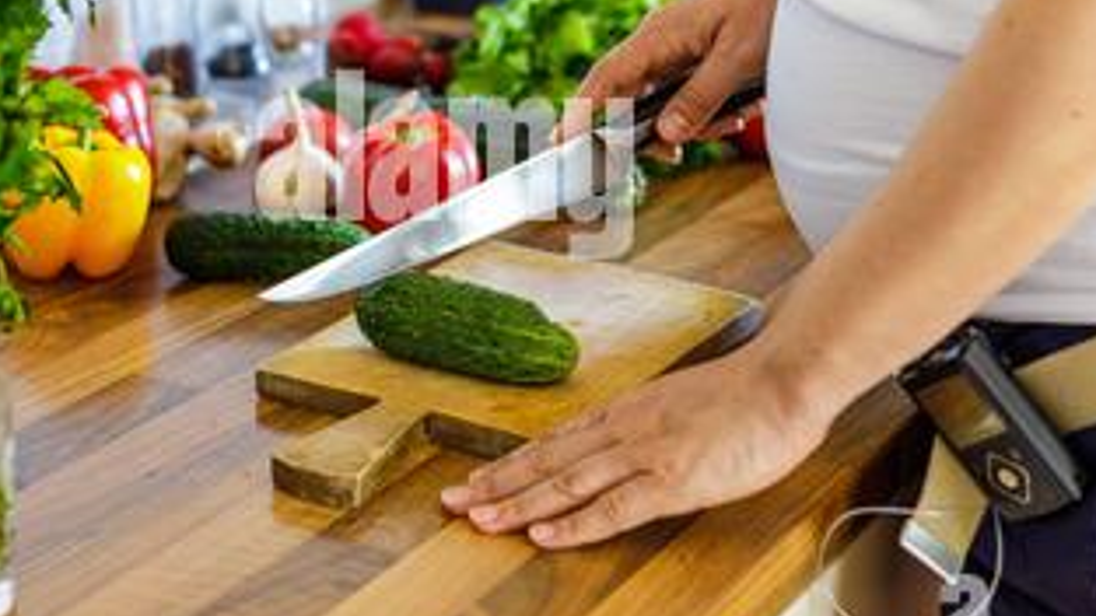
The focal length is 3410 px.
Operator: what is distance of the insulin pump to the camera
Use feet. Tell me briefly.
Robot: Depth: 5.6 ft.
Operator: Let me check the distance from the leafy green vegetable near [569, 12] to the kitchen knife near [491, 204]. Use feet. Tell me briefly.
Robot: 1.5 ft
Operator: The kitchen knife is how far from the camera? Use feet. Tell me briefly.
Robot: Close to 6.1 ft.
